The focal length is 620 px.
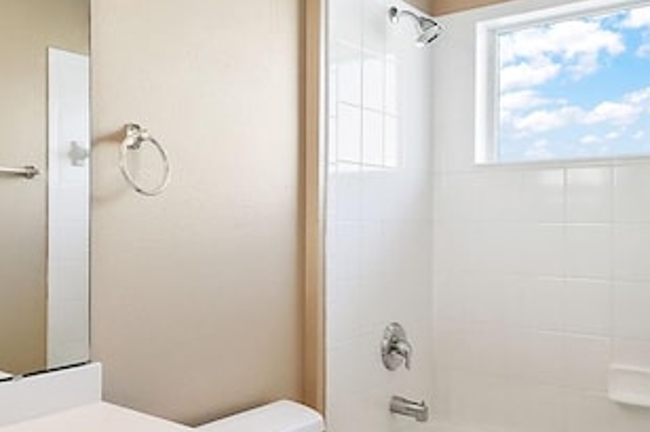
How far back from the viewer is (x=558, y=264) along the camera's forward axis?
248 centimetres

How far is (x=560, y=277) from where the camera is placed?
2477 millimetres

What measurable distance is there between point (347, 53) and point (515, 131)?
2.95ft

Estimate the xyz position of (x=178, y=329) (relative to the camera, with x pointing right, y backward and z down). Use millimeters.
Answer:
(-399, -1640, 307)

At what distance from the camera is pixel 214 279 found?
176cm

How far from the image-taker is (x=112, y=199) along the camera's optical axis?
57.6 inches

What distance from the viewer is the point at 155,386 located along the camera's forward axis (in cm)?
157

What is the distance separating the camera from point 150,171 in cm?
156

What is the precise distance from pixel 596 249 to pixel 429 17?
3.77ft

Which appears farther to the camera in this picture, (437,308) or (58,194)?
(437,308)

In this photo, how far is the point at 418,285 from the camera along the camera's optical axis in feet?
8.65

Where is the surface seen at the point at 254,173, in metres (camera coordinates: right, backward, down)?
(-0.22, -1.90, -0.13)

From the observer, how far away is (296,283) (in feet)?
6.77

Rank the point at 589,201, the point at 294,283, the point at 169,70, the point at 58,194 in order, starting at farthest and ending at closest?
1. the point at 589,201
2. the point at 294,283
3. the point at 169,70
4. the point at 58,194

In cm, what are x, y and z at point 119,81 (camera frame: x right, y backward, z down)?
(-50, -148, -33)

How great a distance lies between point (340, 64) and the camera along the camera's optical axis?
2.18 m

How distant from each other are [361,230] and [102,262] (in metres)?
1.07

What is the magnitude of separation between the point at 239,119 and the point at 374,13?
82 centimetres

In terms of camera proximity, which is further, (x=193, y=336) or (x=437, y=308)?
(x=437, y=308)

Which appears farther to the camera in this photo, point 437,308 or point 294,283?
point 437,308

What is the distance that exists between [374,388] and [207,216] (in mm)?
1001

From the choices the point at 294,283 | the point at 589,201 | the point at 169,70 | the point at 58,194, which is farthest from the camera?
the point at 589,201

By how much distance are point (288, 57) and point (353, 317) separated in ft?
3.02
